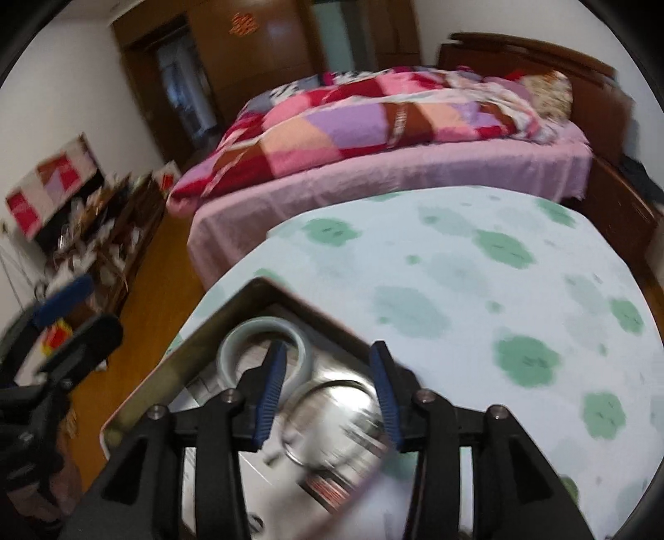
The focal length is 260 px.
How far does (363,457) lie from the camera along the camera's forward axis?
0.14 metres

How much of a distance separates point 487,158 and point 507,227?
0.69 m

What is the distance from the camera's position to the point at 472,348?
0.17 metres

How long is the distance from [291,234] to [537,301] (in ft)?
0.88

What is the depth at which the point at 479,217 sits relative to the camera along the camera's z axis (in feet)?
0.81

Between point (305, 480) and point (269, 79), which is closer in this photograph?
point (305, 480)

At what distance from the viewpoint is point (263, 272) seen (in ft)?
0.84

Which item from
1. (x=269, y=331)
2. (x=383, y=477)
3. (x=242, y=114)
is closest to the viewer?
(x=383, y=477)

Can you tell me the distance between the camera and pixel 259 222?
2.444ft

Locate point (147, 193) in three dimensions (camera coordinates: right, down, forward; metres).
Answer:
(-1.444, -0.736, 1.625)

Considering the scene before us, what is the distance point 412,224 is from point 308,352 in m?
0.18

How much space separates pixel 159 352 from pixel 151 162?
7.882ft

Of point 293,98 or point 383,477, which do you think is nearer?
point 383,477

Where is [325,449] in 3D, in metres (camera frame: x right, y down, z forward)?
(0.001, 0.112, 0.146)

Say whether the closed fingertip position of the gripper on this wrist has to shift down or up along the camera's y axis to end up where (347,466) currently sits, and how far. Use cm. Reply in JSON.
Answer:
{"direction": "down", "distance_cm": 8.3}

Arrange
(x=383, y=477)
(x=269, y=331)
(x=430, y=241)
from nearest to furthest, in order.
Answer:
1. (x=383, y=477)
2. (x=269, y=331)
3. (x=430, y=241)

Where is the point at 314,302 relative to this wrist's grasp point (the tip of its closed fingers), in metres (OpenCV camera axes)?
(-0.009, -0.020, 0.096)

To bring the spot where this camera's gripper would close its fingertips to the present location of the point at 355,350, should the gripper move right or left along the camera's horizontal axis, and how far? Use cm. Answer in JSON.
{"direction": "right", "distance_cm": 2.1}

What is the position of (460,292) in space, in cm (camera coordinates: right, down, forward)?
(12.0, 0.8, 20.1)

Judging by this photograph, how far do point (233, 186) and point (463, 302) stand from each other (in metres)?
0.72

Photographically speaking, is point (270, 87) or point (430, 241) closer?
point (430, 241)

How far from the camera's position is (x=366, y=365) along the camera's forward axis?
0.588ft

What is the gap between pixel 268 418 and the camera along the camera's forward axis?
2.97 inches

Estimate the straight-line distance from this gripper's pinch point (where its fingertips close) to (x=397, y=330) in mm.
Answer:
88

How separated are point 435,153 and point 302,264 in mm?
708

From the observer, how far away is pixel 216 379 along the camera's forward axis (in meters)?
0.19

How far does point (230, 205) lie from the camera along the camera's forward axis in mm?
703
